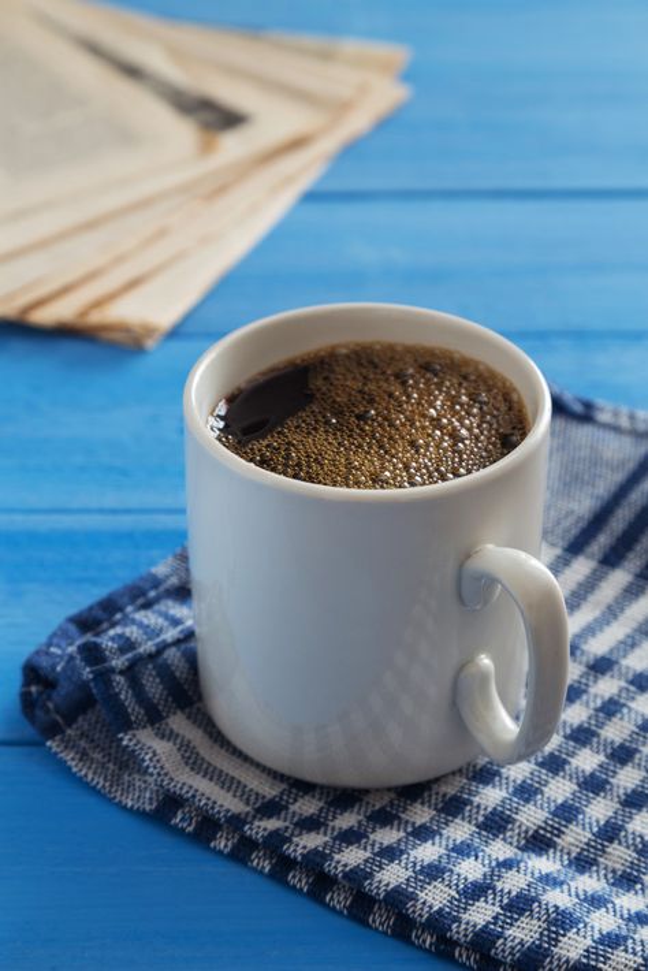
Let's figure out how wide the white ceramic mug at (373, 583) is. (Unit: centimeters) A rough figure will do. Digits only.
8
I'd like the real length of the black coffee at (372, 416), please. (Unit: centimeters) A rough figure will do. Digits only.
8
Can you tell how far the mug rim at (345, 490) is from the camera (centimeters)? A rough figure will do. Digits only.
45
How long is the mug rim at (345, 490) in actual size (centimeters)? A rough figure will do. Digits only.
8
